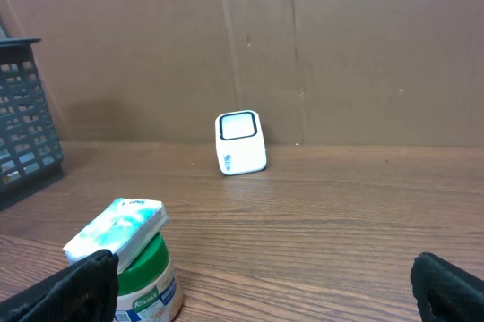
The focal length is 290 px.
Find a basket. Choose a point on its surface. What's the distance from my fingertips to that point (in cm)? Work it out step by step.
Where the fingertips would meet: at (272, 266), depth ≈ 9.5 cm
Basket: at (26, 155), depth ≈ 55.1 cm
Forward = object depth − fingertip depth = 55.1 − 9.5 = 45.6 cm
Right of the fingertips ≈ -47.2 cm
Down from the fingertips ≈ -4.4 cm
Distance = √(forward² + right² + down²) = √(45.6² + (-47.2)² + (-4.4)²) = 65.8 cm
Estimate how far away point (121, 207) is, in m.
0.278
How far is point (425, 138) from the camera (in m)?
0.562
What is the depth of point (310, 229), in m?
0.388
